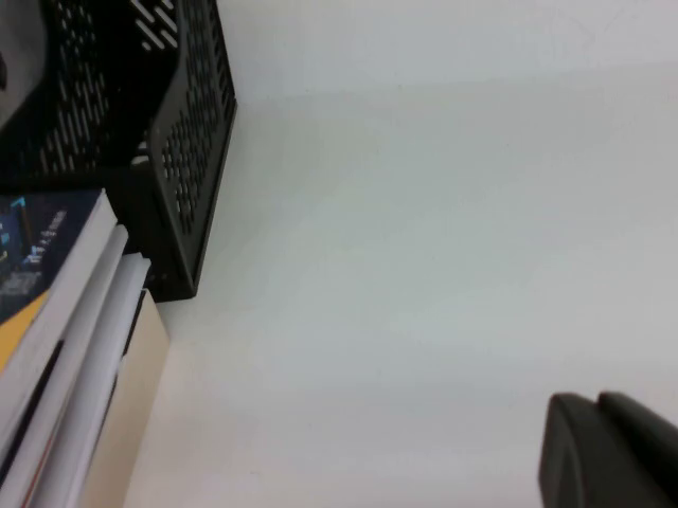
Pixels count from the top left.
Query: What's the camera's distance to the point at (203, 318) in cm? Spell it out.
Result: Thirty-eight centimetres
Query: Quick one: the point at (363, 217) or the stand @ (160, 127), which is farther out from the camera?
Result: The point at (363, 217)
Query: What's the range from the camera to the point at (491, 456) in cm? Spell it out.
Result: Twenty-nine centimetres
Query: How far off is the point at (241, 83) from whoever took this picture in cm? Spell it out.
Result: Fifty-eight centimetres
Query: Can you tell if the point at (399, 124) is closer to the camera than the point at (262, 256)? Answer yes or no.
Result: No
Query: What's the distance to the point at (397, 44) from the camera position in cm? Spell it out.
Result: Fifty-six centimetres
